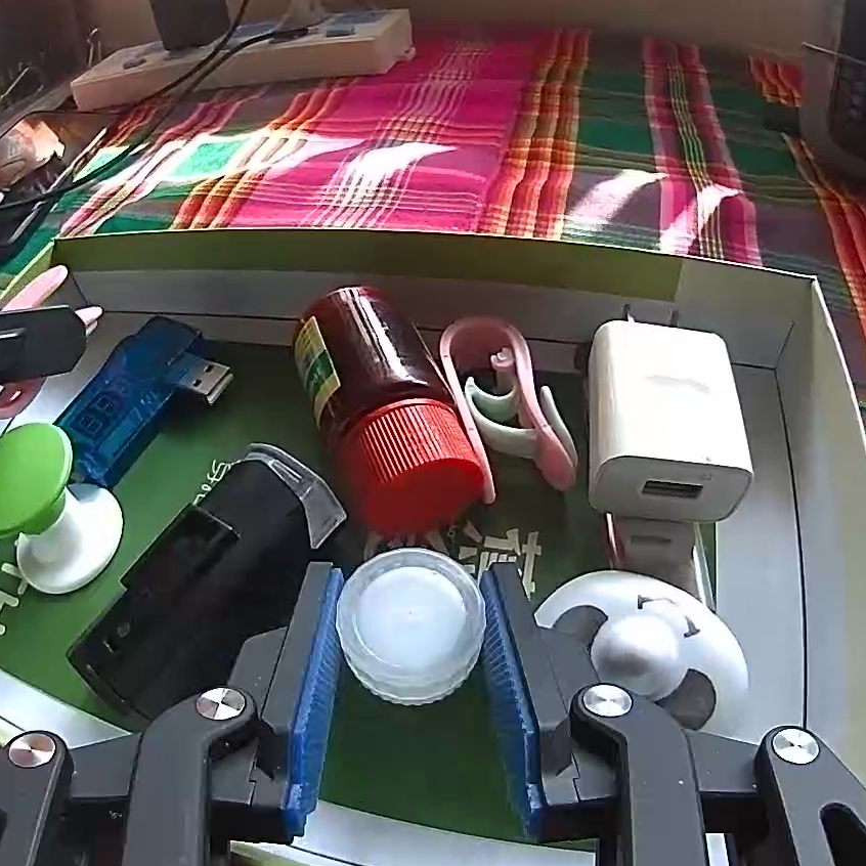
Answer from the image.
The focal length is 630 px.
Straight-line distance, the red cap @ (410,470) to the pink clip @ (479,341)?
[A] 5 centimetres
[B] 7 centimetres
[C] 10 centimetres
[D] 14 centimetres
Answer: A
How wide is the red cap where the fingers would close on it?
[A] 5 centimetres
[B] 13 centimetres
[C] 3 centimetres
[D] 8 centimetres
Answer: C
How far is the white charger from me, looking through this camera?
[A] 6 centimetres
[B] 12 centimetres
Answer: B
